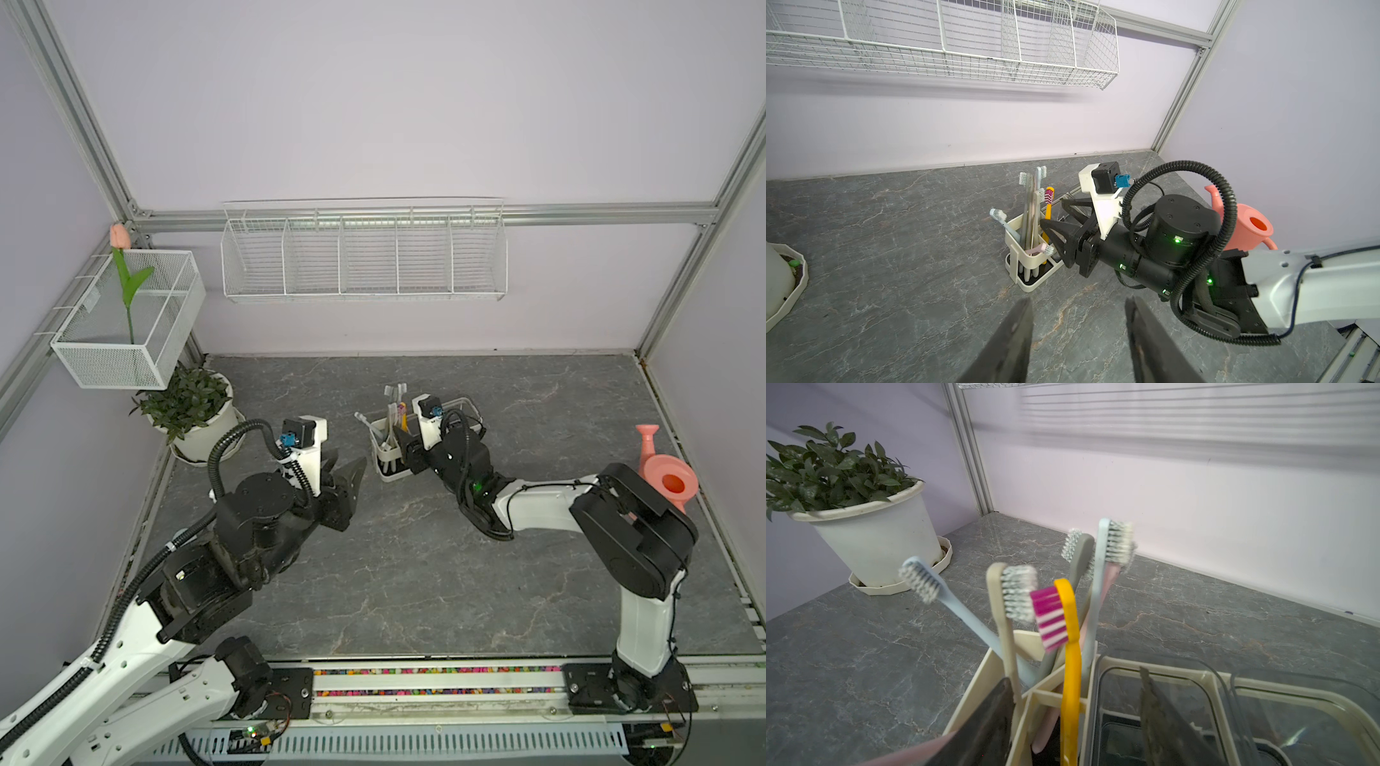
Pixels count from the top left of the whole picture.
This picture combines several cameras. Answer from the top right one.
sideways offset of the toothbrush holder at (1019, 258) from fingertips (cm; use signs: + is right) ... -9
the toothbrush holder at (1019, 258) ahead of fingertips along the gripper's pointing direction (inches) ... 8
